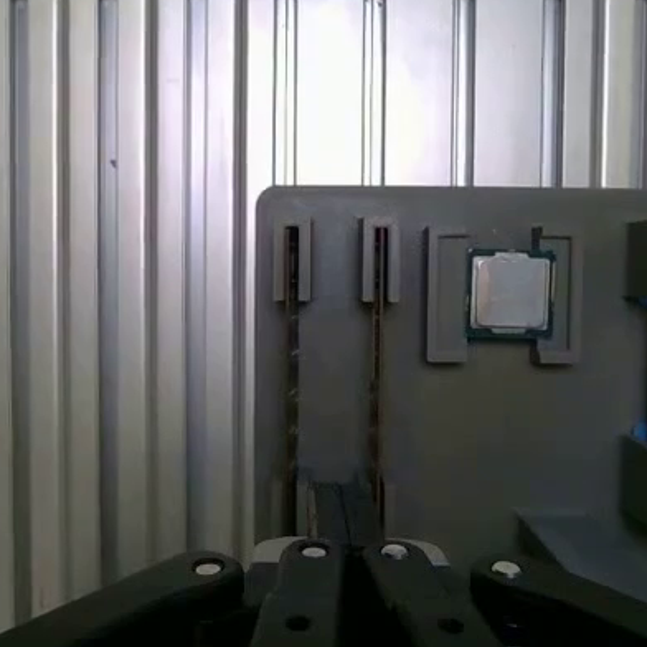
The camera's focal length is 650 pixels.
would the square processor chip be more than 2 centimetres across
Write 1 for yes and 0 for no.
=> 1
